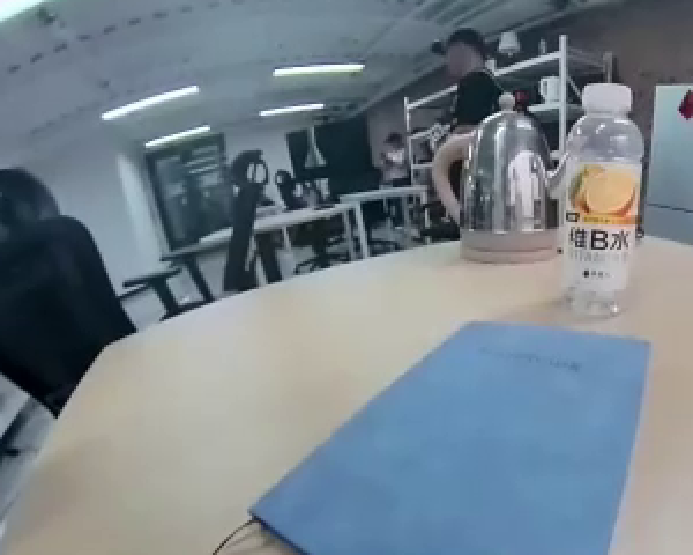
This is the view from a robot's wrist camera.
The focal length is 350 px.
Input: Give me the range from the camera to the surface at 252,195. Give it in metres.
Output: approximately 1.663 meters
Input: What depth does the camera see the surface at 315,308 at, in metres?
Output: approximately 0.421 meters
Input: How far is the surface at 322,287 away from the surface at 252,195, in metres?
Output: approximately 1.272 meters
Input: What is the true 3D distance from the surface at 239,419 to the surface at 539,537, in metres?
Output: approximately 0.206 meters
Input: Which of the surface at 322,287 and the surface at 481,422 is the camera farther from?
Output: the surface at 322,287
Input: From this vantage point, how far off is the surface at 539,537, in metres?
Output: approximately 0.080 meters
